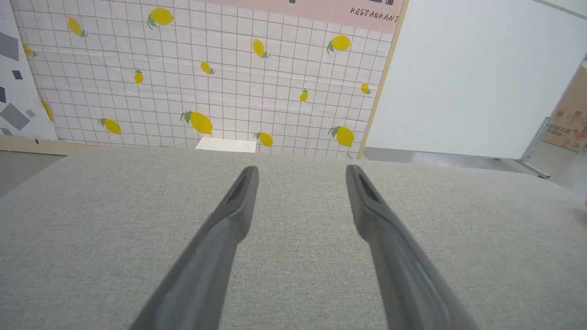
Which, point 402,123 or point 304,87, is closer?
point 304,87

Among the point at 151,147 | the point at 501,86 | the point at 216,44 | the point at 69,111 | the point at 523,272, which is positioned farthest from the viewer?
the point at 501,86

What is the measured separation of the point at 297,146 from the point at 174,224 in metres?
0.749

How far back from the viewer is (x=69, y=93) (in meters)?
0.791

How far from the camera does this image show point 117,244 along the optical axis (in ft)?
0.716

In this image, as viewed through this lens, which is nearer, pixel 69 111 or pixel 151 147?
pixel 151 147

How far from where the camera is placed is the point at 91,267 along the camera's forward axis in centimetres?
19.6

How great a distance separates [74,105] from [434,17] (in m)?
1.454

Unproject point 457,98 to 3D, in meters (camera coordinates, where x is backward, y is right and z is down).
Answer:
(-1.073, 0.811, -0.285)

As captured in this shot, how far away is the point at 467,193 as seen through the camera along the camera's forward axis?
1.249 ft

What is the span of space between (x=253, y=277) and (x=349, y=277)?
0.303ft

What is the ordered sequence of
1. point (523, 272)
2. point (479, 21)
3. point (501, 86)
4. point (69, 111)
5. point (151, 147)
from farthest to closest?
point (501, 86) > point (479, 21) > point (69, 111) > point (151, 147) > point (523, 272)

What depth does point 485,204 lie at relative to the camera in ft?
1.180

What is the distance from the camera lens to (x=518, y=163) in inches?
51.36

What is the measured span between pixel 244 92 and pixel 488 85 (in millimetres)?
1154

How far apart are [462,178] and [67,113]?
50.68 inches

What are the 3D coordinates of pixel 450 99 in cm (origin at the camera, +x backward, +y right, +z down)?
(-107.5, 77.4, -27.8)

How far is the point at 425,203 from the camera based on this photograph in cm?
33.6

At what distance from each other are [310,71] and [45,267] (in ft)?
2.659

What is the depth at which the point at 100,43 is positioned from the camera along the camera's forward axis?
719 millimetres

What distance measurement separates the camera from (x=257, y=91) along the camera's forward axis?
0.843m

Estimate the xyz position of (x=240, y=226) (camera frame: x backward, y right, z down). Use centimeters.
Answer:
(-8.5, -2.0, 2.6)

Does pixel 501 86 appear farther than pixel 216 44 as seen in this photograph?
Yes
